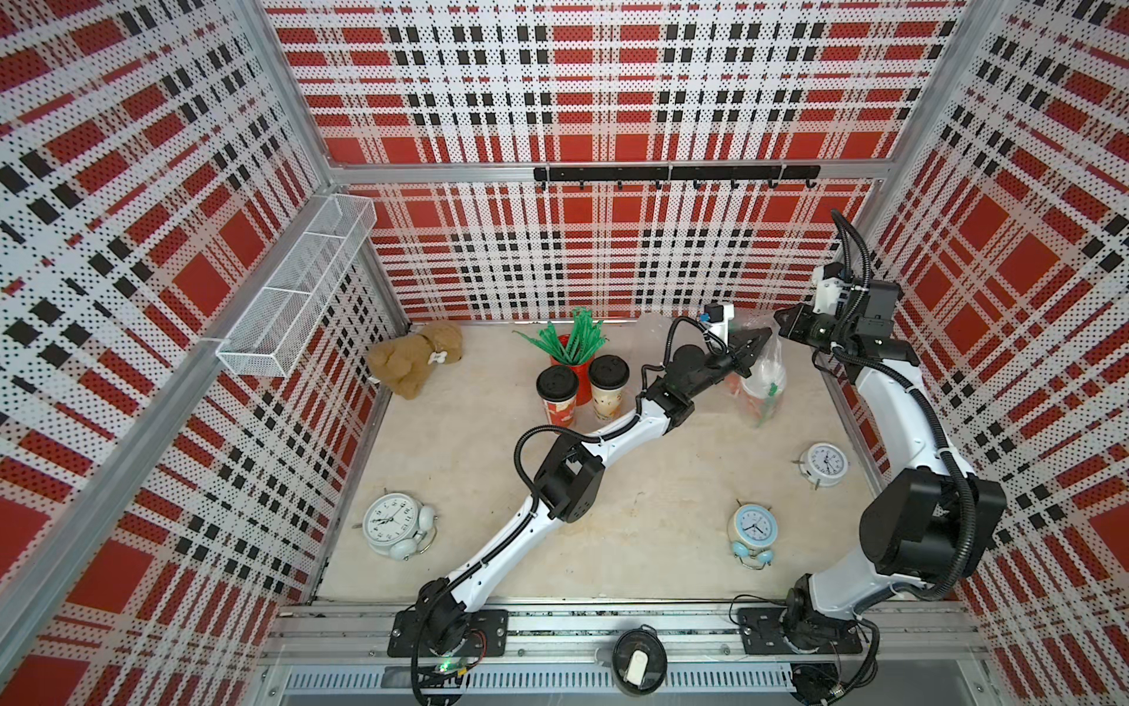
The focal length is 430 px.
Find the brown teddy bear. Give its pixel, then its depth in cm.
(404, 363), 99.3 cm
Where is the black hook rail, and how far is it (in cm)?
(610, 173), 89.9 cm
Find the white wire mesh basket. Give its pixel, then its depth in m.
(276, 329), 0.709 m
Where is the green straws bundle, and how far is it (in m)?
(587, 335), 0.974 m
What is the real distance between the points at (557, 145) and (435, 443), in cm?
70.1
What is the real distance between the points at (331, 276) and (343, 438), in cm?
41.9
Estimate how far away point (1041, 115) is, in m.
0.64
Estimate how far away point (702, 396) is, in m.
0.83
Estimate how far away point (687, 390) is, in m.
0.78
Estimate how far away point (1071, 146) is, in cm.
59.4
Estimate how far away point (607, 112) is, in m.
0.84
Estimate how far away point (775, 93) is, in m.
0.81
